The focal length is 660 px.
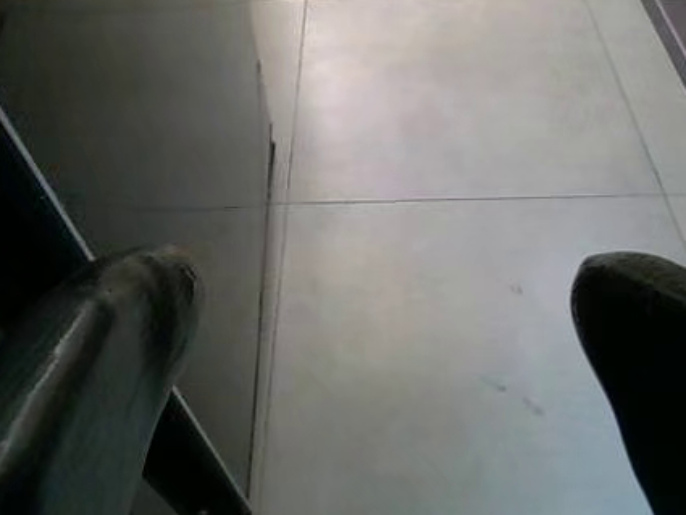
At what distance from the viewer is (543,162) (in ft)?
3.355

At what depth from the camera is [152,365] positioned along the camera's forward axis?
0.089m

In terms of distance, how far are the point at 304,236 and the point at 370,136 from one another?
0.225m

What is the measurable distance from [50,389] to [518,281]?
0.878 metres

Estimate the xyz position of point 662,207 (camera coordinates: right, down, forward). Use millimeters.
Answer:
(471, -74, 963)

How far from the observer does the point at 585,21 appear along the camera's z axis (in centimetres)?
121.7

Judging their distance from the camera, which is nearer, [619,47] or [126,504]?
[126,504]

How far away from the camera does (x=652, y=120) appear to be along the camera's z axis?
3.490ft

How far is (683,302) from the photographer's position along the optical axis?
0.259 feet

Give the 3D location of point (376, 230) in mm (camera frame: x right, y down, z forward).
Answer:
(48, -40, 961)

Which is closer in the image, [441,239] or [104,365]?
[104,365]

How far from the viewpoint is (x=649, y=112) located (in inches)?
42.26

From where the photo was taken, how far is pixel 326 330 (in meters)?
0.872

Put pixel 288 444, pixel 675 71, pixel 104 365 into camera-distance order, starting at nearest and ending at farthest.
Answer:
pixel 104 365 → pixel 288 444 → pixel 675 71

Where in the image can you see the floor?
(472, 118)

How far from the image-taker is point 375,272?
919 millimetres

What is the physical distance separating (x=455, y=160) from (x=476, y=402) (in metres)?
0.400

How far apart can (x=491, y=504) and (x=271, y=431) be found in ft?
0.861
